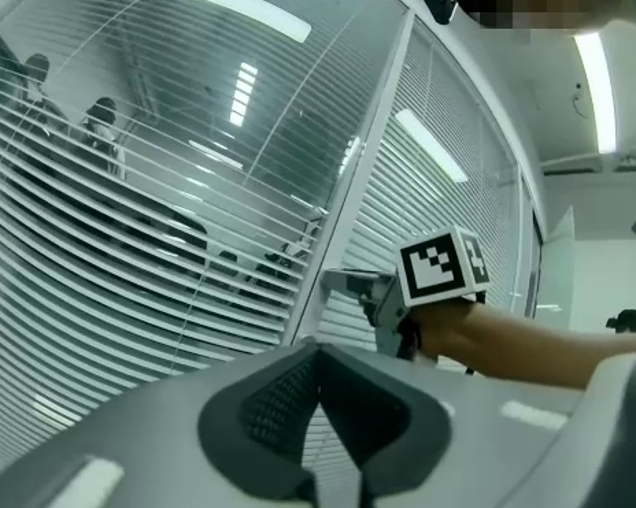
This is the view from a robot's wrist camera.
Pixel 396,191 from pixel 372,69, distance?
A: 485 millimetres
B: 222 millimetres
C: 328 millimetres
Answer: C: 328 millimetres
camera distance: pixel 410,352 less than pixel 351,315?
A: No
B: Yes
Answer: B: Yes
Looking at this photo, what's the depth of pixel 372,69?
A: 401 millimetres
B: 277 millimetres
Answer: A: 401 millimetres
